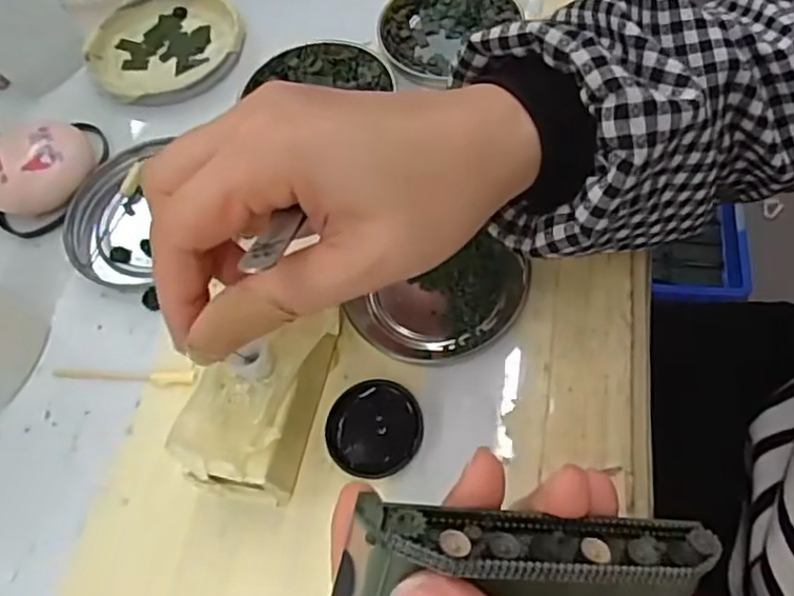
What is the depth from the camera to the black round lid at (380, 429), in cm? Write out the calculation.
Edge pixels: (374, 379), (374, 480)
True size parallel to the image plane ≈ 3.9 cm
Size in pixels = 480 - 379 = 101 px
Focal length ≈ 670 px
Depth = focal length × true size / size in pixels = 670 × 3.9 / 101 = 25.9 cm
